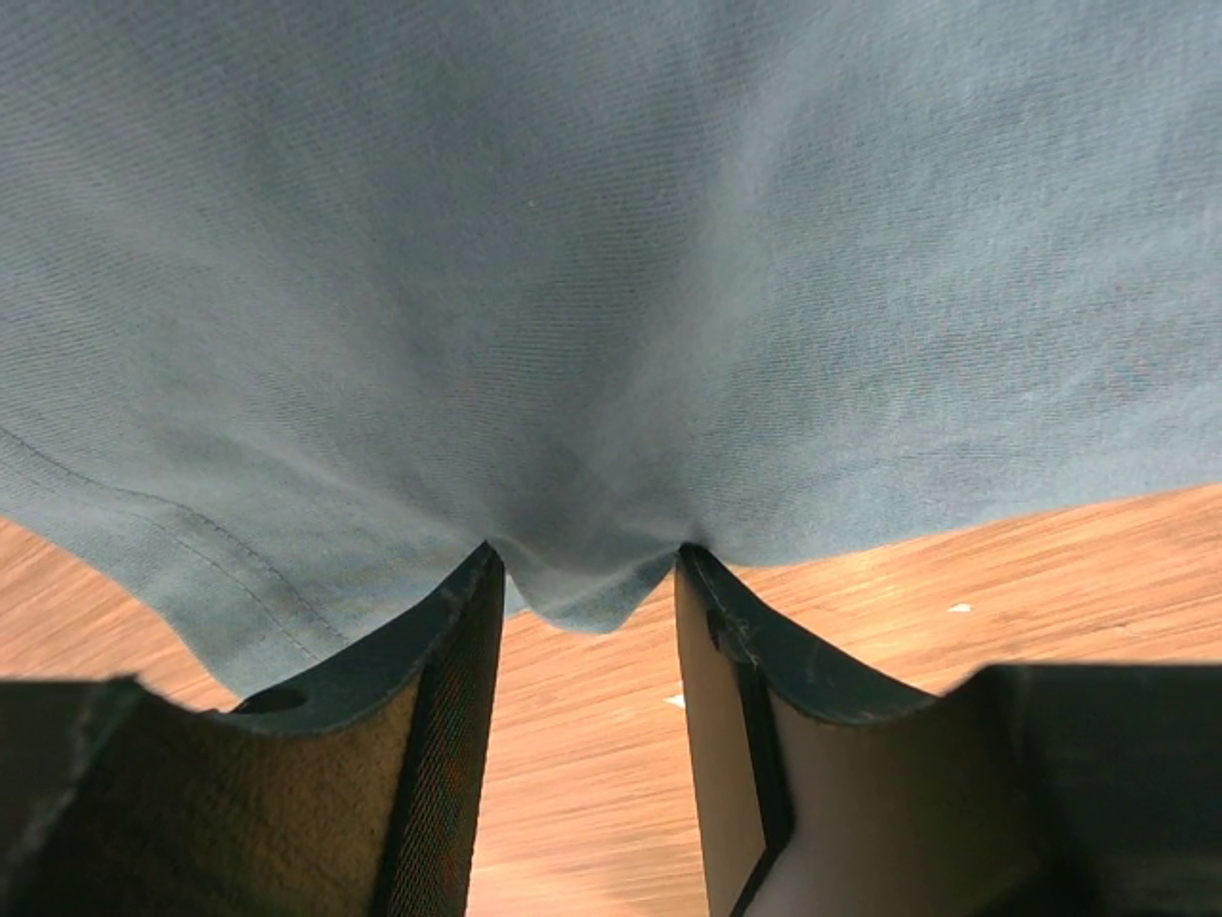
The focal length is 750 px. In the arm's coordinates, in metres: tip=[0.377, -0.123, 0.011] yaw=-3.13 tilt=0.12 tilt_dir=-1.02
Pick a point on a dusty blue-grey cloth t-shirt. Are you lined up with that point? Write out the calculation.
Dusty blue-grey cloth t-shirt: at (384, 285)
Spot straight below the gripper: (595, 554)
Offset right in the picture: about -0.027 m
Offset up in the picture: about 0.064 m
Picture right, in the arm's axes = (cos(yaw), sin(yaw)) = (cos(-3.13), sin(-3.13)) = (-1.000, -0.012)
Picture up, in the arm's axes = (-sin(yaw), cos(yaw)) = (0.012, -1.000)
Move = offset right * picture right + offset up * picture up = -0.027 * (-1.000, -0.012) + 0.064 * (0.012, -1.000) = (0.028, -0.064) m
New position = tip + move = (0.377, -0.123) + (0.028, -0.064) = (0.405, -0.187) m
Distance to move = sqrt(0.028^2 + (-0.064)^2) = 0.070 m
Lined up (within 0.02 m)? 0.070 >= 0.02, so no
